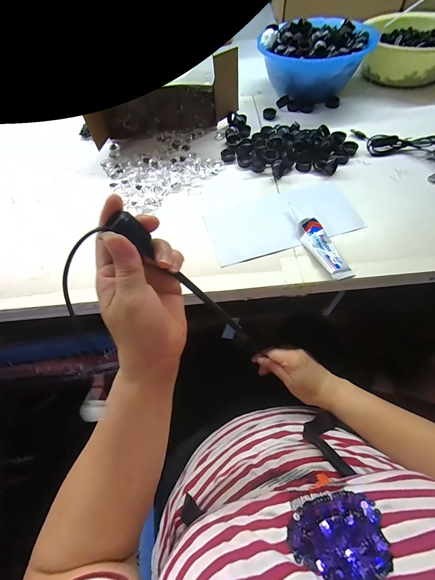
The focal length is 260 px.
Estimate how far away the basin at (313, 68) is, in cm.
58.4
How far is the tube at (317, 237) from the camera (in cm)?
38.6
